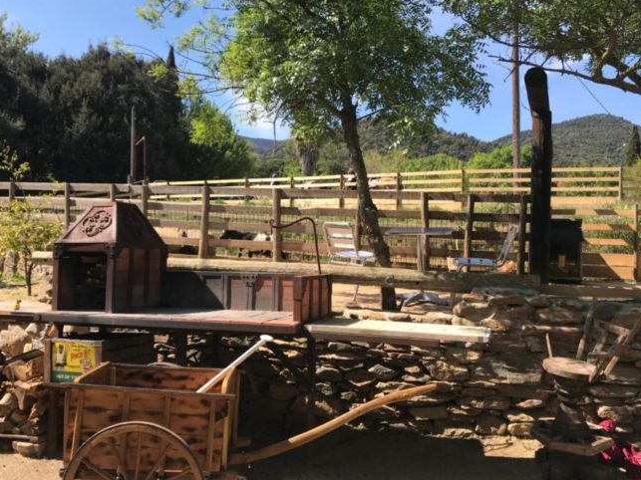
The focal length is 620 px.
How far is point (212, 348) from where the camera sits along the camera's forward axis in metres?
5.57

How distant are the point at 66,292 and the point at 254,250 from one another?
22.3 feet

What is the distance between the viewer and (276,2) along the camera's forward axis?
6.63m

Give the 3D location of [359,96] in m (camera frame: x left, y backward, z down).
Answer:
(-0.42, -6.65, -1.55)

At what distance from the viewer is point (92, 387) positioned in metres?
3.51

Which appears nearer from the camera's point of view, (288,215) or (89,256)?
(89,256)

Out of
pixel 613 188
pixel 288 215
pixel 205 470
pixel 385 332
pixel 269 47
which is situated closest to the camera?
pixel 205 470

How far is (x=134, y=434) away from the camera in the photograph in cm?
344

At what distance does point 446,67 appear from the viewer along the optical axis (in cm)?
651

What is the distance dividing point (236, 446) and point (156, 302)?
5.74 feet

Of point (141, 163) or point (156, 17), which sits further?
point (141, 163)

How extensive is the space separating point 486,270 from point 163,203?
607 cm

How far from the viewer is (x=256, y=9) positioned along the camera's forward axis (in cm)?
697

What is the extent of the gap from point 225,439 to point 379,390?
7.61 feet

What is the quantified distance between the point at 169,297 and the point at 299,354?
132cm

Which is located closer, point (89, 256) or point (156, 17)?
point (89, 256)

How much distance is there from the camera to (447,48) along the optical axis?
6.61m

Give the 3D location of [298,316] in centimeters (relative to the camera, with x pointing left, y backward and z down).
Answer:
(15, -428, 52)

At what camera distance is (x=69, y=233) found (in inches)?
184

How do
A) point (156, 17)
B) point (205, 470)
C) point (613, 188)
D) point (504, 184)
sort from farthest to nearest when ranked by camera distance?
point (504, 184) > point (613, 188) > point (156, 17) > point (205, 470)

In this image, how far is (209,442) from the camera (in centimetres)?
346

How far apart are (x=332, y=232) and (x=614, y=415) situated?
3935mm

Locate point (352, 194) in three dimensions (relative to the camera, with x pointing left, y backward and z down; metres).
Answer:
(-0.56, -10.81, -0.79)
